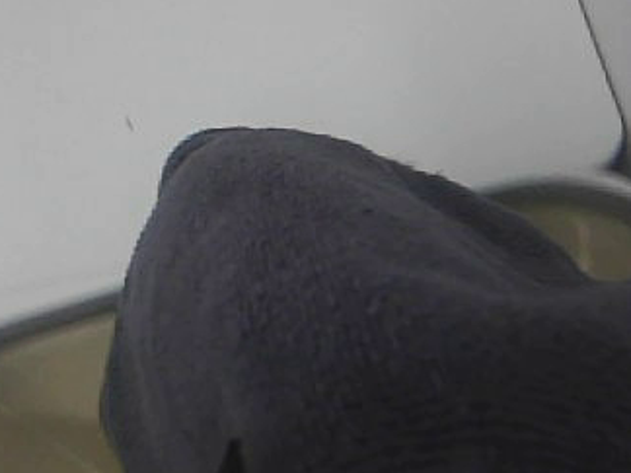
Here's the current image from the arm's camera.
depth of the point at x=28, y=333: 392 mm
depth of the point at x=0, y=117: 587 mm
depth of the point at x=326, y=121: 568 mm
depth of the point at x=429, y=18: 591 mm
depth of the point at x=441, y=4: 595 mm
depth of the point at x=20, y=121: 586 mm
